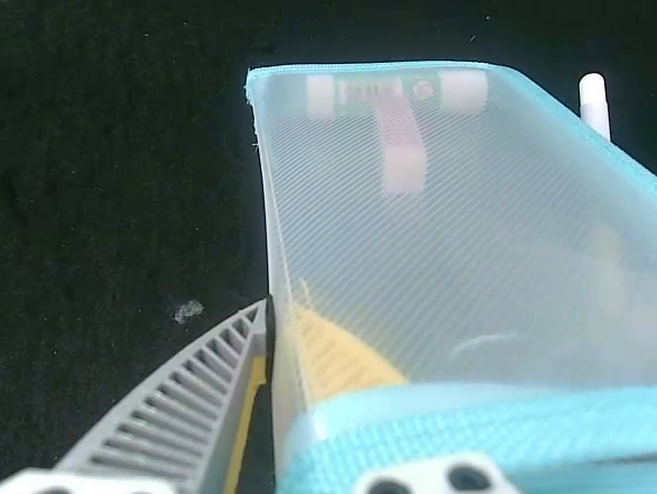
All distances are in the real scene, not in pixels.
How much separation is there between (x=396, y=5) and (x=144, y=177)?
144 millimetres

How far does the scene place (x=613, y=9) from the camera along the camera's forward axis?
0.796 feet

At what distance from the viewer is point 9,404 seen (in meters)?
0.23

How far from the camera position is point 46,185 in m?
0.23

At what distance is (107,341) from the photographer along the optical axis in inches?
9.05

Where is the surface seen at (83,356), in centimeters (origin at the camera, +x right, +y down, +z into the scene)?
(-11.0, 4.9, 22.9)

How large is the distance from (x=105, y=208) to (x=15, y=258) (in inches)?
1.85

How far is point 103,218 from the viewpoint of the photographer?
234 mm

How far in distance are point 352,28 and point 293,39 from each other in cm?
2.9

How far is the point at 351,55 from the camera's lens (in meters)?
0.24

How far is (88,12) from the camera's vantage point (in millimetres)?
237

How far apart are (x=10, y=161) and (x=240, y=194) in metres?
0.11

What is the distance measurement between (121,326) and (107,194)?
2.38 inches

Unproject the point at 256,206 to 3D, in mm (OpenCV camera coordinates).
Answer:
(-33, -19, 234)

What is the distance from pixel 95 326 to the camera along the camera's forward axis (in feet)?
0.76

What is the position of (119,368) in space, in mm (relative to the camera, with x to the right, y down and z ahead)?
(-94, 55, 229)

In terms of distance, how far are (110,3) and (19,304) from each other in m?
0.14

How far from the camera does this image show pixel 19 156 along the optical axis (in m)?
0.23
